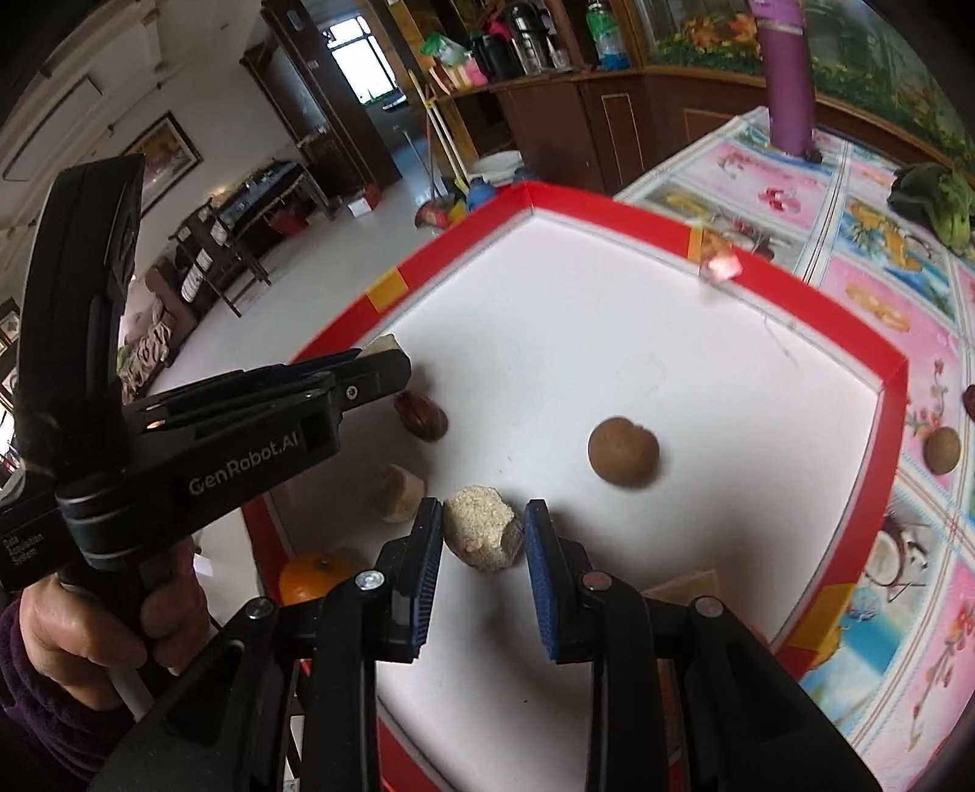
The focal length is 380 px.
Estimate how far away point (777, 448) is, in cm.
11.6
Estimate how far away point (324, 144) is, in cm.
279.0
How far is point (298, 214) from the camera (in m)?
3.187
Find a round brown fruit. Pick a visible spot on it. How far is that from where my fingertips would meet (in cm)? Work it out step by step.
Where the fingertips would meet: at (486, 515), depth ≈ 12.9 cm
Round brown fruit: at (623, 451), depth ≈ 11.7 cm
Forward = object depth - fingertip depth = 11.7 - 12.9 = -1.2 cm
Right of the fingertips ≈ 4.5 cm
Down from the fingertips ≈ -2.3 cm
Distance = √(forward² + right² + down²) = √((-1.2)² + 4.5² + (-2.3)²) = 5.2 cm
